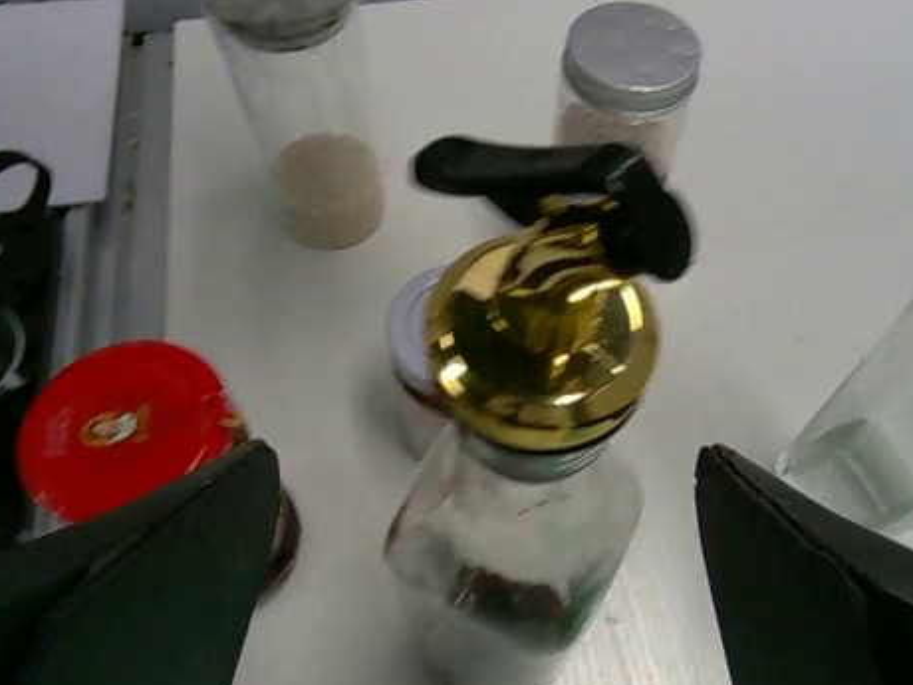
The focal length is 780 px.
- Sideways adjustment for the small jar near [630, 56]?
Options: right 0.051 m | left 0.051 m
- right 0.051 m
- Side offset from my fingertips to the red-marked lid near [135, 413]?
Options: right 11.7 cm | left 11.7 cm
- left 11.7 cm
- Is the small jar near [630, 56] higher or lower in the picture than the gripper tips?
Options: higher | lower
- higher
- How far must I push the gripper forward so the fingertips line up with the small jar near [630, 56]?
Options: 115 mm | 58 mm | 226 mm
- 226 mm
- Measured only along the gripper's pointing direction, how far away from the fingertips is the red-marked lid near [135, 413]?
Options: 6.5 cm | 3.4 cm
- 6.5 cm
